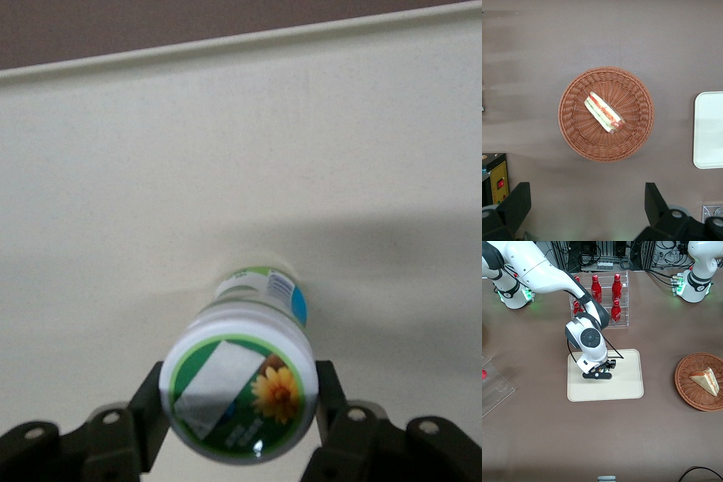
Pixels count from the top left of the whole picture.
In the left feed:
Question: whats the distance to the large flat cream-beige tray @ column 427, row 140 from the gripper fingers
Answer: About 14.0 centimetres.

